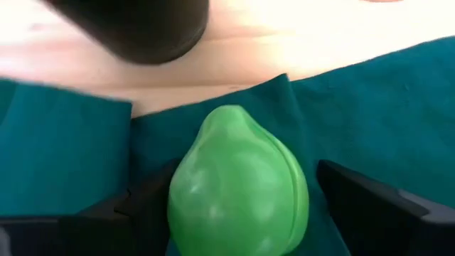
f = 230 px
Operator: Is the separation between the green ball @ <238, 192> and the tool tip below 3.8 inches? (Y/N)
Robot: Y
